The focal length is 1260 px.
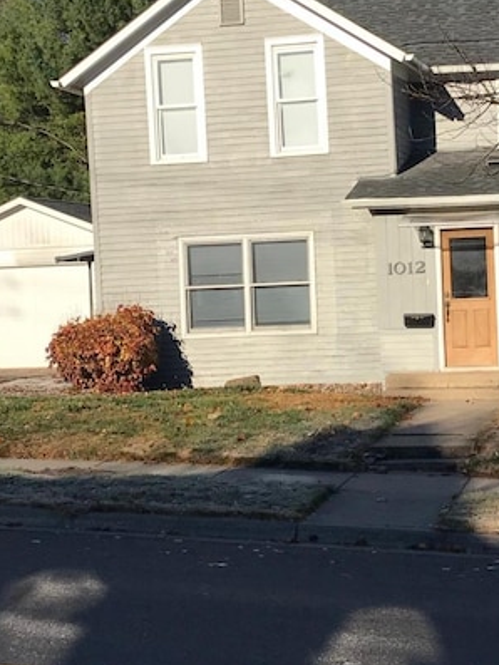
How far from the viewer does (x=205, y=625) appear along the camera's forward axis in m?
7.55

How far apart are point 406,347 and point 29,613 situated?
12007 millimetres

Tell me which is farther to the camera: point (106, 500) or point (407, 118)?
point (407, 118)

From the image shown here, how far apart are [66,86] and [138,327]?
13.7ft

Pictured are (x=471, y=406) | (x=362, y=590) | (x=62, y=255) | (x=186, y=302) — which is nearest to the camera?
(x=362, y=590)

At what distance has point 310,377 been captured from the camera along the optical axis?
20110 mm

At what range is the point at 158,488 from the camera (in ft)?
39.3

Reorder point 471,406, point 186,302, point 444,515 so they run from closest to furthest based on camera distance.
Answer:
point 444,515
point 471,406
point 186,302

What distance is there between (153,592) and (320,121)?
12546 millimetres

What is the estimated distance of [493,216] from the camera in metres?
18.7

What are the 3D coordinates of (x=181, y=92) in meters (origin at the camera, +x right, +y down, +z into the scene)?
(-1.09, -3.87, 20.34)

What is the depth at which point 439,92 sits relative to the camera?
19.9 m

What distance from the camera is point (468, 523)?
10419mm

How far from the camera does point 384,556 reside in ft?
31.6

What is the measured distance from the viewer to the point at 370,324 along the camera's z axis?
19.8 m

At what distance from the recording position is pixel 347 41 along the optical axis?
1941cm

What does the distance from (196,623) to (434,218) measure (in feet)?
40.0

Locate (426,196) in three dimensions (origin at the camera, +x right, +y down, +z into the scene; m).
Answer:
(2.59, -1.99, 18.28)

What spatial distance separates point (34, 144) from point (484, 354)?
18.3 metres

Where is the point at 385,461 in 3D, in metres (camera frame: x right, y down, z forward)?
(1.47, 1.39, 13.53)

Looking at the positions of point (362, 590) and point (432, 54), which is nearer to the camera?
point (362, 590)

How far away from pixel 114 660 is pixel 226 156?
555 inches

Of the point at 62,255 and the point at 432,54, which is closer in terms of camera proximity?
the point at 432,54
